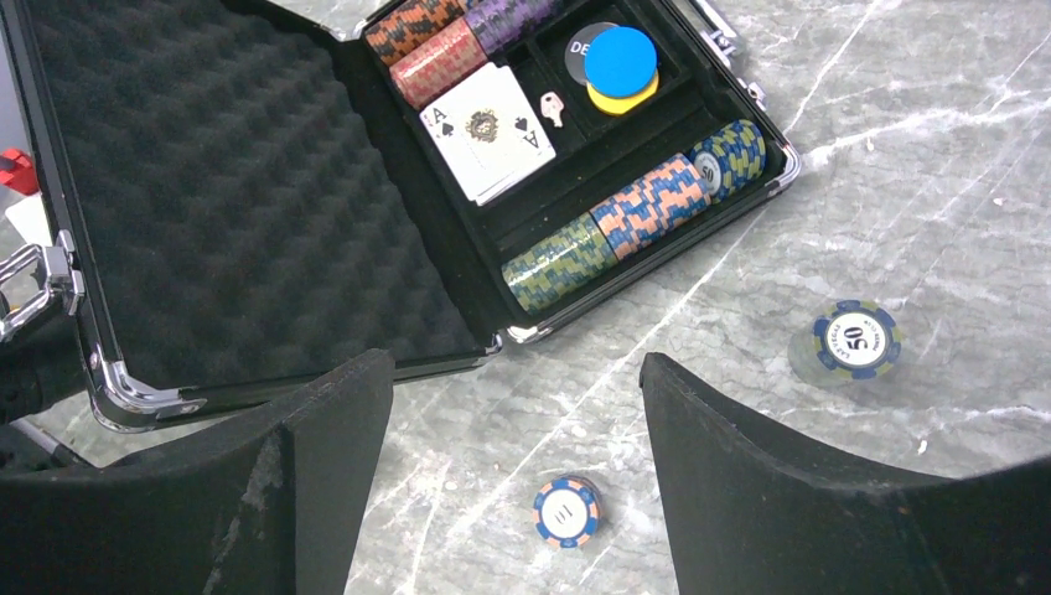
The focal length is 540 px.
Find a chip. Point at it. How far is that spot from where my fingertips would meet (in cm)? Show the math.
Where the fingertips would meet: pixel (514, 362), depth ≈ 14.9 cm
Chip: pixel (567, 507), depth ≈ 32.8 cm
Ahead = object depth - fingertip depth = 32.8 - 14.9 = 17.9 cm
Right of the fingertips ≈ 2.5 cm
Down from the fingertips ≈ 11.1 cm
Distance = sqrt(ahead^2 + right^2 + down^2) = sqrt(17.9^2 + 2.5^2 + 11.1^2) = 21.2 cm
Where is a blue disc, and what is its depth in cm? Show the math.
Position in the image: (622, 55)
Edges: (584, 62), (656, 62)
Span in pixels = 656 - 584 = 72 px
Physical span ≈ 5.0 cm
Distance from the camera = focal length * physical span / span in pixels = 540 * 5.0 / 72 = 37.5 cm
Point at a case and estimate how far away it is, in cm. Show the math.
Position in the image: (275, 241)
Edges: (48, 215), (740, 215)
Span in pixels = 740 - 48 = 692 px
Physical span ≈ 33.4 cm
Distance from the camera = focal length * physical span / span in pixels = 540 * 33.4 / 692 = 26.1 cm
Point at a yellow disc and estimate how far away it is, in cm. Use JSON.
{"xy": [611, 105], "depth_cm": 38.0}
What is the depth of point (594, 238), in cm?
33.2
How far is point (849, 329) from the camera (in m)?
0.267
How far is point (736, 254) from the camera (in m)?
0.353
